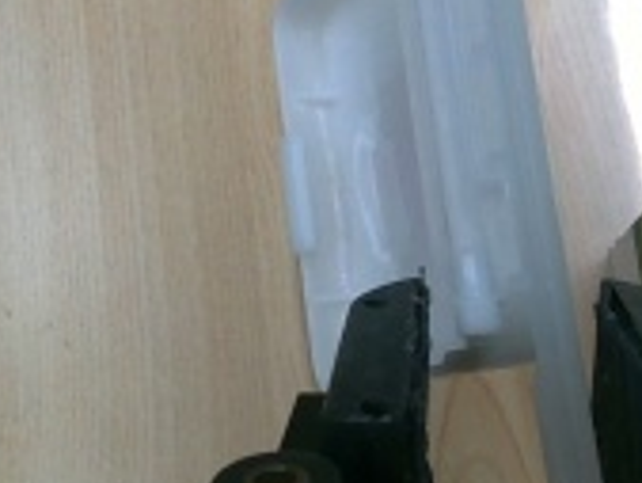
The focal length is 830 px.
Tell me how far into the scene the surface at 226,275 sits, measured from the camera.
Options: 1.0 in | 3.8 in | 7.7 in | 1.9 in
7.7 in
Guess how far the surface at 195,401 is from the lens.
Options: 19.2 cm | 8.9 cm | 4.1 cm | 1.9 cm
19.2 cm
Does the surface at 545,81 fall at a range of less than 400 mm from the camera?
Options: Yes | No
Yes
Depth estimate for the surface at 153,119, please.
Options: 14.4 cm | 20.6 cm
20.6 cm
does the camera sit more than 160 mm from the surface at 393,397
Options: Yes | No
No
